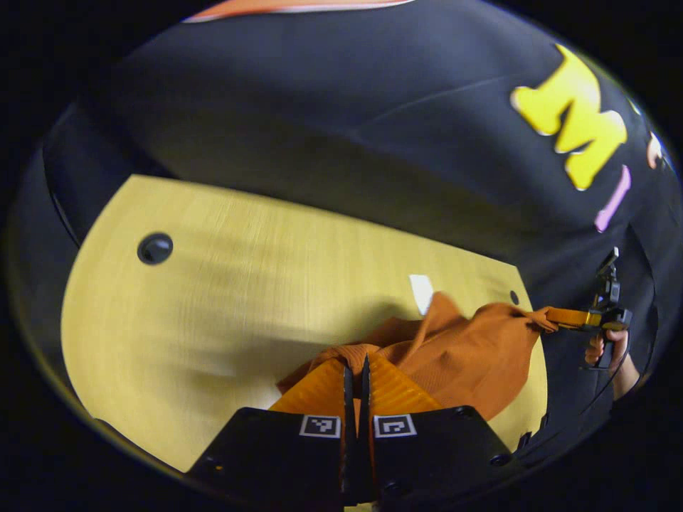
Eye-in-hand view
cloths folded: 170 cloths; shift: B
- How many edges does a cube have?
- Twelve edges
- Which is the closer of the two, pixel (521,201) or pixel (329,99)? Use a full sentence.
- Between pixel (521,201) and pixel (329,99), the one that comes first in depth is pixel (329,99).
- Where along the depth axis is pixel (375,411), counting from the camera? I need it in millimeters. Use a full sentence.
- From the lens, pixel (375,411) is about 74 mm away.
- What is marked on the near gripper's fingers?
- They carry square black-and-white coded markers.
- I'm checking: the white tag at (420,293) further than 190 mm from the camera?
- Yes.
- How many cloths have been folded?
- 170 cloths have been folded.
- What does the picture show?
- A wide-angle view from a gripper holding an orange-brown cloth over a light wooden table, with a second hand-held gripper pulling the cloth's other end, against a dark backdrop.
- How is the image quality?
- Fisheye-distorted, slightly soft, with dark edges
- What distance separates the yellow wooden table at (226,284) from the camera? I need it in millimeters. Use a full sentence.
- The yellow wooden table at (226,284) appears at a camera distance of 272 mm.
